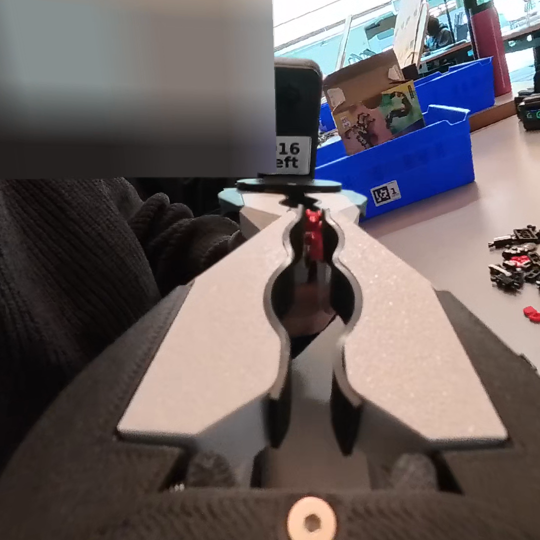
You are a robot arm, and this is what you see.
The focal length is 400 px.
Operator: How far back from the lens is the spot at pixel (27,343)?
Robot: 23.2cm.
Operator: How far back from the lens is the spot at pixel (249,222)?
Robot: 19.7cm.
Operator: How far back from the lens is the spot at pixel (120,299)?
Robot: 30.8cm.
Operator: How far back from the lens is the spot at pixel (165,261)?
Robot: 40.3cm.
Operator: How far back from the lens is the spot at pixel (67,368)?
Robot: 25.4cm.
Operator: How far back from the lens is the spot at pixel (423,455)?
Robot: 6.2cm.
